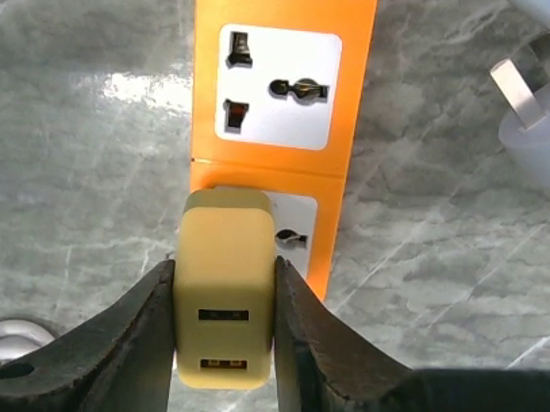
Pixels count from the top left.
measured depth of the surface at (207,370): 14.1 centimetres.
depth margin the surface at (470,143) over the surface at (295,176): 2.5 centimetres.
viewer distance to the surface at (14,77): 18.9 centimetres.
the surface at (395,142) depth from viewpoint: 19.0 centimetres.
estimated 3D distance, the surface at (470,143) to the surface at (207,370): 11.8 centimetres.
